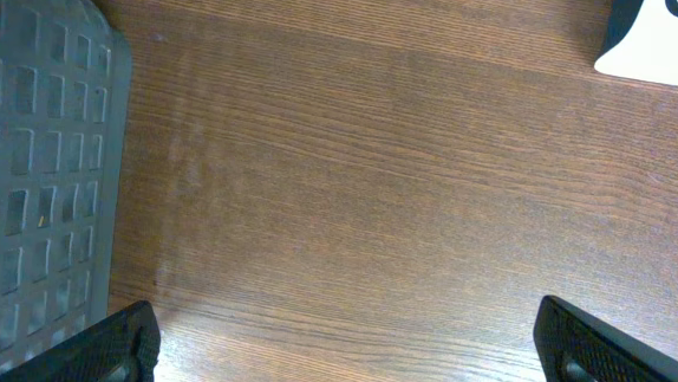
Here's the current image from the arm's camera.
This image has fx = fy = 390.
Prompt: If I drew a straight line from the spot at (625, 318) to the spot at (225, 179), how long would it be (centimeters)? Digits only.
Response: 36.4

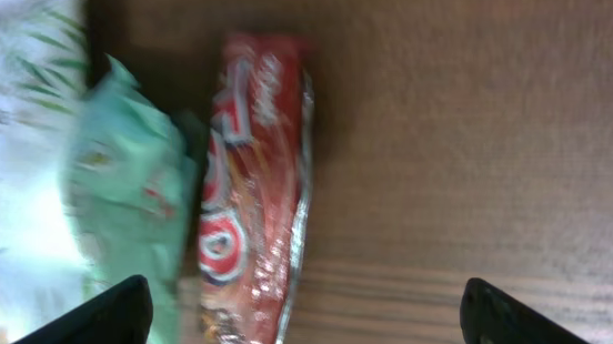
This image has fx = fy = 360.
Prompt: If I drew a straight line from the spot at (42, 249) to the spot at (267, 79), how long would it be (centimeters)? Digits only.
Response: 14.6

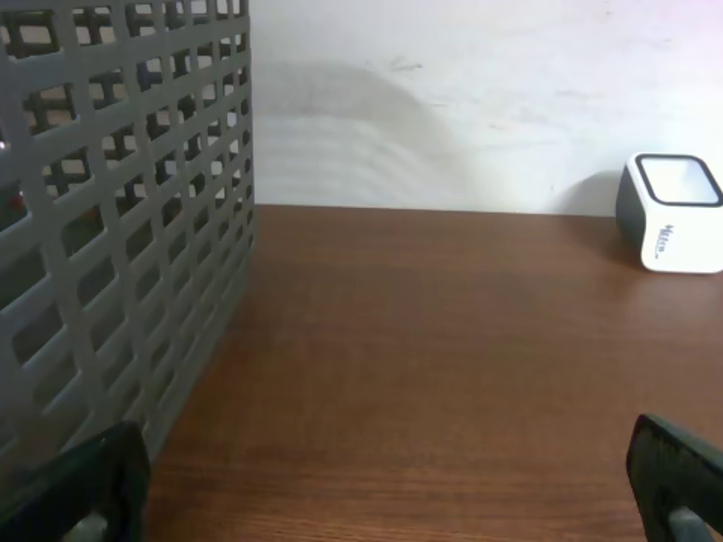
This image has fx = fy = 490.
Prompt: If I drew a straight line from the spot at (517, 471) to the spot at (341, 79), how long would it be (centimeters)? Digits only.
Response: 45.5

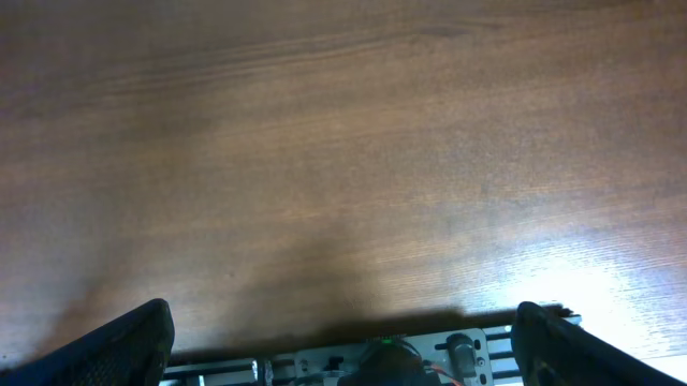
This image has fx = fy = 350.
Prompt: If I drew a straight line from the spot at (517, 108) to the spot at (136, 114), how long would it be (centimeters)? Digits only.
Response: 44.9

